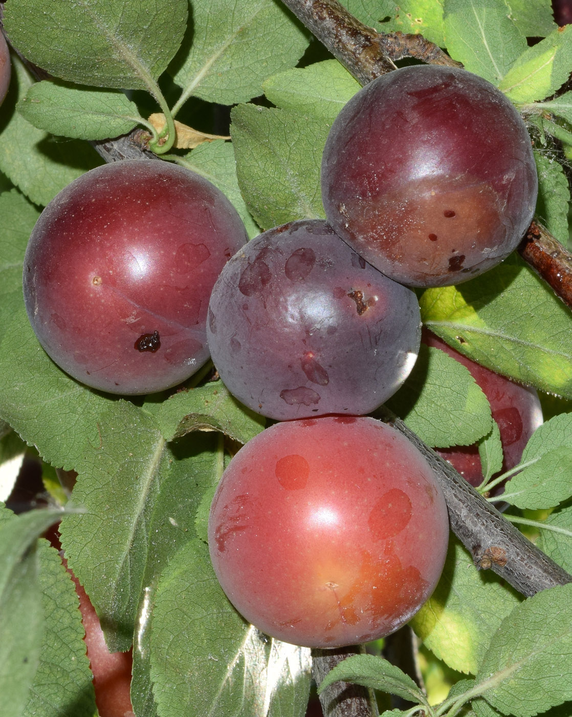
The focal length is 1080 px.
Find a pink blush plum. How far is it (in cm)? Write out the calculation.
Position in the image: (328, 530)
Endpoints: (211, 550), (444, 513)
Size in the image = √((444 - 211)² + (550 - 513)²) = 236 px
Actual size ≈ 4.2 cm
Distance = focal length × actual size / size in the image = 1080 × 4.2 / 236 = 19.2 cm
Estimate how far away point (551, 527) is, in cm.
22.4
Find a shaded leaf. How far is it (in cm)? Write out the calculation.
Position in the image: (78, 110)
Endpoints: (18, 103), (139, 119)
Size in the image = √((139 - 18)² + (119 - 103)²) = 122 px
Actual size ≈ 2.5 cm
Distance = focal length × actual size / size in the image = 1080 × 2.5 / 122 = 22.1 cm
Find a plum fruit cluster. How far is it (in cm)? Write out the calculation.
Position in the image: (303, 337)
Endpoints: (281, 638), (358, 91)
Size in the image = √((358 - 281)² + (638 - 91)²) = 552 px
Actual size ≈ 9.8 cm
Distance = focal length × actual size / size in the image = 1080 × 9.8 / 552 = 19.2 cm
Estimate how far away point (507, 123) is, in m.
0.19
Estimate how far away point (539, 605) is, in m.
0.19
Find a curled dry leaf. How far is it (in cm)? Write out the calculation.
Position in the image: (183, 133)
Endpoints: (149, 120), (229, 138)
Size in the image = √((229 - 149)² + (138 - 120)²) = 82 px
Actual size ≈ 1.8 cm
Distance = focal length × actual size / size in the image = 1080 × 1.8 / 82 = 23.7 cm
